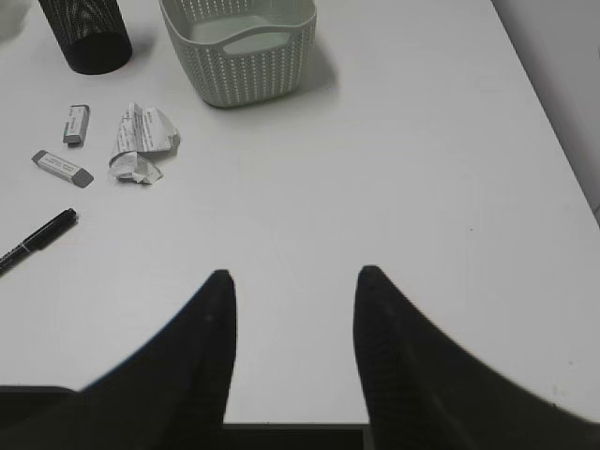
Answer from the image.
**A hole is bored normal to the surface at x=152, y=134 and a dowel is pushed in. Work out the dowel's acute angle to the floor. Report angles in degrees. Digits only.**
63

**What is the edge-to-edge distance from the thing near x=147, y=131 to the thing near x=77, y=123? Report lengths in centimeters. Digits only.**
5.5

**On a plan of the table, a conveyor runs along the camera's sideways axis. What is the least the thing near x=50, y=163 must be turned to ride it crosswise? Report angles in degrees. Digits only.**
61

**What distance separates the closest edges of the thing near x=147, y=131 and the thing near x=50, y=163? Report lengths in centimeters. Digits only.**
2.3

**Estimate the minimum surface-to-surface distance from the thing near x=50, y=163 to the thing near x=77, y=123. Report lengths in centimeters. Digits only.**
1.8

